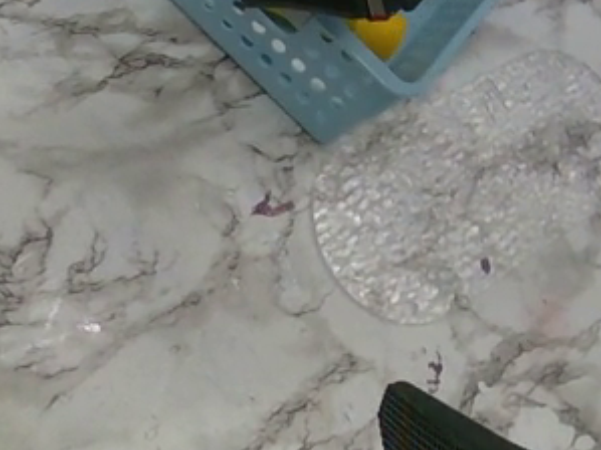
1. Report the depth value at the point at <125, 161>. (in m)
0.410 m.
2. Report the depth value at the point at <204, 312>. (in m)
0.403 m.
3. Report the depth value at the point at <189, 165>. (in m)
0.428 m.
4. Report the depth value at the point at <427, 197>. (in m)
0.504 m.
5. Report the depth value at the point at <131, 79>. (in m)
0.428 m.
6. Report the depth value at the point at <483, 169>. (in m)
0.535 m.
